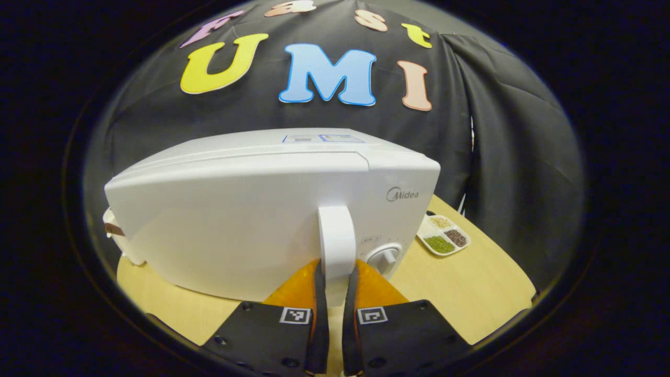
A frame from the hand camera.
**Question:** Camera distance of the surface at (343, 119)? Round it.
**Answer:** roughly 22 in

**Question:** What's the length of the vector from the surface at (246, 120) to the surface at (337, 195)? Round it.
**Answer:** roughly 21 in

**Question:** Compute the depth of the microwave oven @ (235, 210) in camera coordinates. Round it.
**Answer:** roughly 4 in

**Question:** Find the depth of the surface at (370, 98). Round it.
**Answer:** roughly 21 in

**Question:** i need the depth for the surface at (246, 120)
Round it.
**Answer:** roughly 19 in

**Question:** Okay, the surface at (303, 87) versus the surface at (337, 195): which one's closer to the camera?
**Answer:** the surface at (337, 195)

